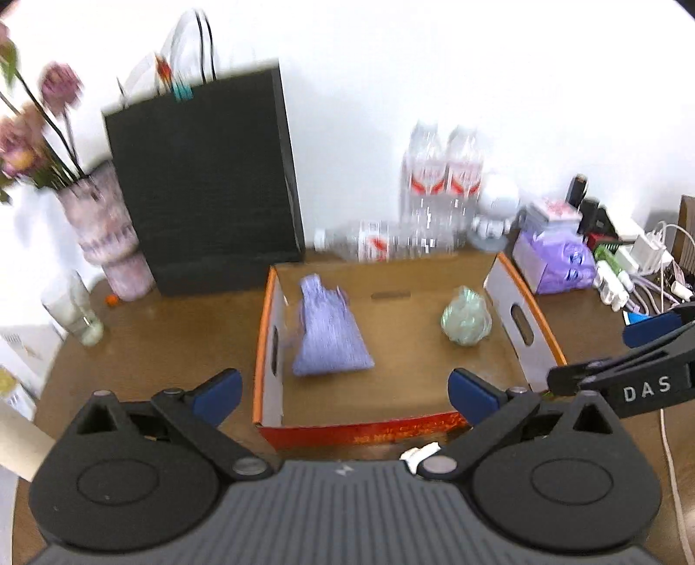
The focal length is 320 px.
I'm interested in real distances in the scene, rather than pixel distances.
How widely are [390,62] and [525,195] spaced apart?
0.37 m

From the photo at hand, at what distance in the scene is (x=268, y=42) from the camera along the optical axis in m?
0.35

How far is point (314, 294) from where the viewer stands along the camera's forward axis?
406mm

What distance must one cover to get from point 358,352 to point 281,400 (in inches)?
4.11

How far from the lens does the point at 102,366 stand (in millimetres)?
387

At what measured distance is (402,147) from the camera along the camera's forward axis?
48.1 cm

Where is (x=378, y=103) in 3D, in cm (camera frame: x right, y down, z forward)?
(5.0, -28.4, 42.8)

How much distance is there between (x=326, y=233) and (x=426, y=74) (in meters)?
0.30

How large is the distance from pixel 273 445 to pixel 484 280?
374 millimetres

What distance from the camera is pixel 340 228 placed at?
51.0 centimetres

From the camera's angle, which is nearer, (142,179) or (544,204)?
(142,179)

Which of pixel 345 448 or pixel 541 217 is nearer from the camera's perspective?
pixel 345 448

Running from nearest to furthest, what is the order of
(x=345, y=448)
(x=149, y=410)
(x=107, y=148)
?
(x=149, y=410) → (x=345, y=448) → (x=107, y=148)

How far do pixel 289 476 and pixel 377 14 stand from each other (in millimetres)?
507

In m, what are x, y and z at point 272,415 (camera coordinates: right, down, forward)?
(-0.074, 0.125, 0.304)

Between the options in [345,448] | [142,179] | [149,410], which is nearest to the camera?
[149,410]

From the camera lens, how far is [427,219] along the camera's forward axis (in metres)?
0.52

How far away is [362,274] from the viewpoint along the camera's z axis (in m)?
0.44

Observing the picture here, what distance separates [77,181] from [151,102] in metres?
0.17

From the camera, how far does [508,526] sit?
3.8cm

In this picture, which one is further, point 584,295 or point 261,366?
point 584,295

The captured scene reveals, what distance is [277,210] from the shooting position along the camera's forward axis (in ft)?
1.35

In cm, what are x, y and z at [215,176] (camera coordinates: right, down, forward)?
(-16.7, -14.7, 37.3)
